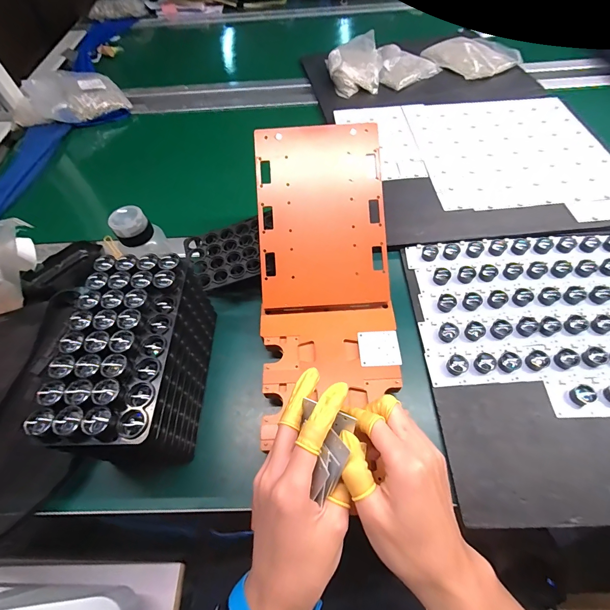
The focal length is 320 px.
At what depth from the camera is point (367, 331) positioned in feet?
1.31

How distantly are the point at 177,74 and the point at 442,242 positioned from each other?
1150 millimetres

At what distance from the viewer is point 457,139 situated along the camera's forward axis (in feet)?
2.02

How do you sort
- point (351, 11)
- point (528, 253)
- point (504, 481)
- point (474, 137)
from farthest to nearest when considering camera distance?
point (351, 11)
point (474, 137)
point (528, 253)
point (504, 481)

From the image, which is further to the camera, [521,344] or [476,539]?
[476,539]

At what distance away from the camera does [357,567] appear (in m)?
0.44

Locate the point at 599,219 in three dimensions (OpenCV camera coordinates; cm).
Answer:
(45.0, -13.1, 49.7)

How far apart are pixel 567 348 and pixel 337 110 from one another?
1.940ft

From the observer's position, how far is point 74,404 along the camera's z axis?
0.27 m

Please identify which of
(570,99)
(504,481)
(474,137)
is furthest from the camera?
(570,99)

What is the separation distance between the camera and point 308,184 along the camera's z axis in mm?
418

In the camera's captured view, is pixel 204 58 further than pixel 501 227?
Yes

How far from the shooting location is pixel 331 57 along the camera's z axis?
0.76 meters

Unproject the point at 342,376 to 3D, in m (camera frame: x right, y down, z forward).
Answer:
(0.044, 0.083, 0.378)

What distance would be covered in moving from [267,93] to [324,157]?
478mm

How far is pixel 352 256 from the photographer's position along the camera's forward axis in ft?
1.35

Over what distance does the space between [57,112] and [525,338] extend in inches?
38.83

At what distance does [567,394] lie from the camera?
14.83 inches

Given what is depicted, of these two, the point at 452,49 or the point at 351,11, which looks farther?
the point at 351,11

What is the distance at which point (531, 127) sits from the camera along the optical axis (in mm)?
628

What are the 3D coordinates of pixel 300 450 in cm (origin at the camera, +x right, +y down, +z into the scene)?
(-0.4, 10.6, 23.7)

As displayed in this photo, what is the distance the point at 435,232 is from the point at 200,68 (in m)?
1.13

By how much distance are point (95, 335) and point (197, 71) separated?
4.019 ft
